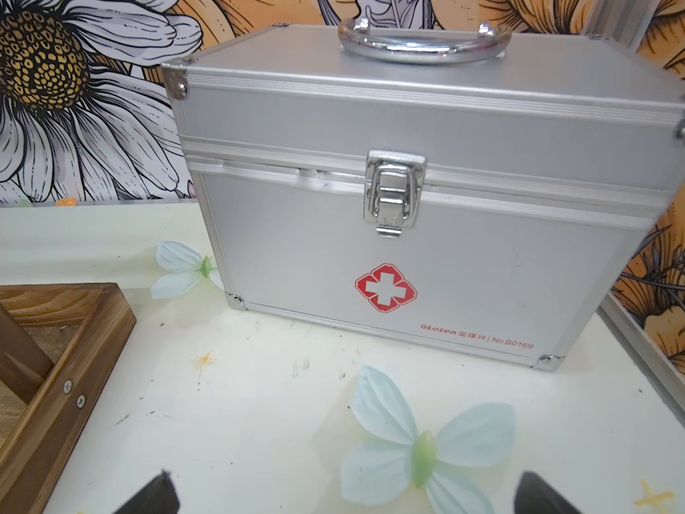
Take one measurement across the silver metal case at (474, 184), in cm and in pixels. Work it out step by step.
Physical span ≈ 24.6 cm
Edge pixels: (178, 124), (656, 221)
Apparent span = √((656 - 178)² + (221 - 124)²) = 488 px
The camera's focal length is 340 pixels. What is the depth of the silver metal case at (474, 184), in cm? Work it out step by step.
Distance = focal length × physical span / apparent span = 340 × 24.6 / 488 = 17.1 cm
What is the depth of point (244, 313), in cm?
28.2
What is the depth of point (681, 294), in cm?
29.7
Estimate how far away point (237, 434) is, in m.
0.213
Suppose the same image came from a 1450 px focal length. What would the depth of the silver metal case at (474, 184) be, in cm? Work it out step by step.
Distance = focal length × physical span / apparent span = 1450 × 24.6 / 488 = 73.1 cm
